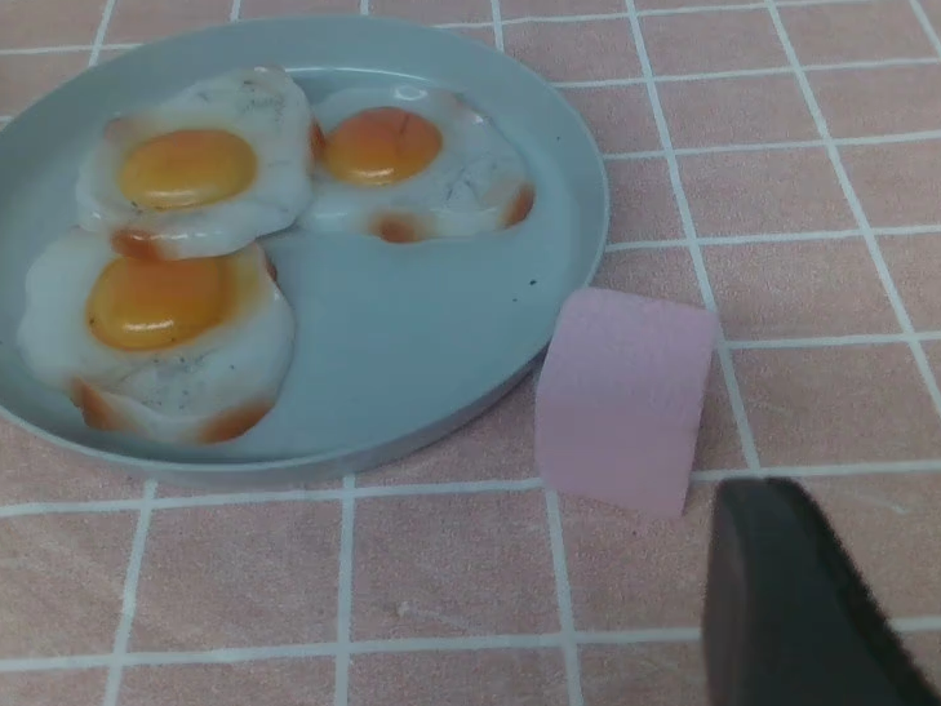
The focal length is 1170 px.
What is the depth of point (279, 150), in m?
0.358
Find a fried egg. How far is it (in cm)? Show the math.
Location: (156, 336)
Opposite edges: (19, 327), (292, 349)
Size in the image = √((292 − 19)² + (349 − 327)²) = 274 px
Physical size ≈ 7.4 cm
Depth = focal length × physical size / size in the image = 1170 × 7.4 / 274 = 31.6 cm
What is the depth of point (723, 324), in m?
0.306
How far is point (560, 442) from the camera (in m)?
0.260
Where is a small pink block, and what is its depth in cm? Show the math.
Location: (631, 346)
Opposite edges: (600, 499), (639, 297)
Size in the image = √((639 − 600)² + (499 − 297)²) = 206 px
Physical size ≈ 4.7 cm
Depth = focal length × physical size / size in the image = 1170 × 4.7 / 206 = 26.7 cm
